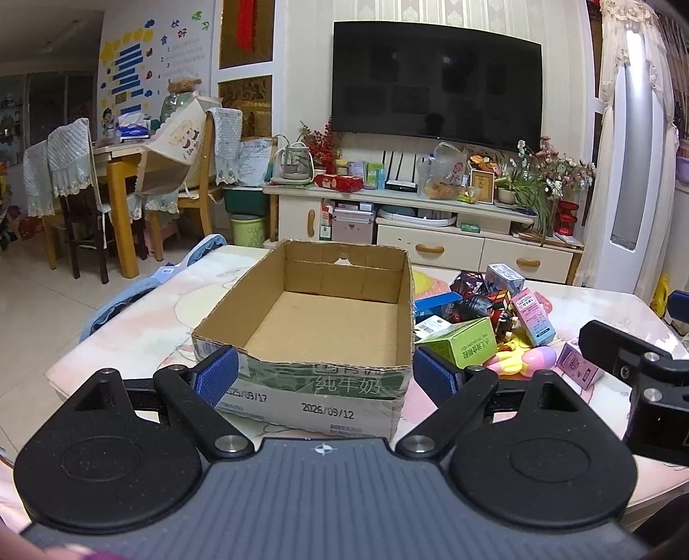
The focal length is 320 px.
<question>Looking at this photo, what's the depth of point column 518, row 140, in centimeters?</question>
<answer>129.5 cm</answer>
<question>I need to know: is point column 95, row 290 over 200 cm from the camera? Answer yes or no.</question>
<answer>no</answer>
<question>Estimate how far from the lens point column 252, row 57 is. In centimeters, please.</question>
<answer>156.4 cm</answer>
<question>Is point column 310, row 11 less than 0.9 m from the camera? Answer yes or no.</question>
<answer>no</answer>
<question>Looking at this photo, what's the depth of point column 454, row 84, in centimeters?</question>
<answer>130.0 cm</answer>
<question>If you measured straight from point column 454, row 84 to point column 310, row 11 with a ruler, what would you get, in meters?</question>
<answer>0.910 m</answer>
